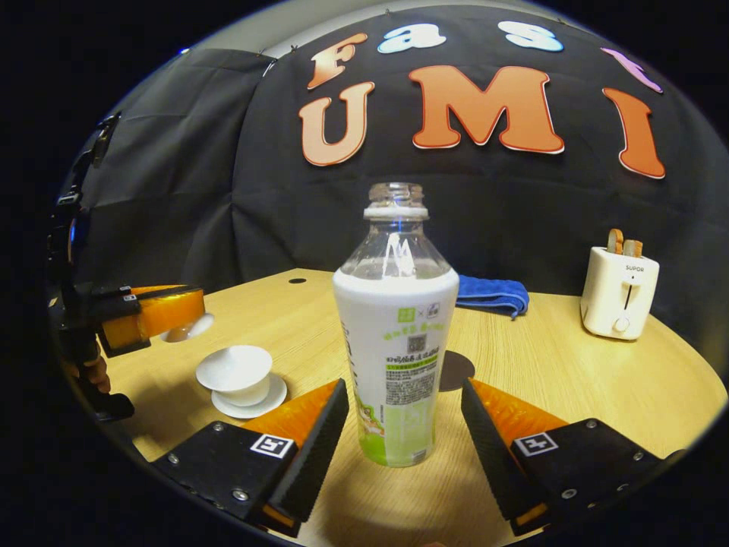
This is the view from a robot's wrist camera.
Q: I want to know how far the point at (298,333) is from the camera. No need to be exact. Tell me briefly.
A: The point at (298,333) sits about 36 cm away.
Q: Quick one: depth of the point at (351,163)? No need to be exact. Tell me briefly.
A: Looks like 55 cm.
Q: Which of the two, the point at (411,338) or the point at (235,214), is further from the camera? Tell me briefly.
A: The point at (235,214).
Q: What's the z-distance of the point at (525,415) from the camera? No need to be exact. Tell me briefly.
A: The depth is 8 cm.
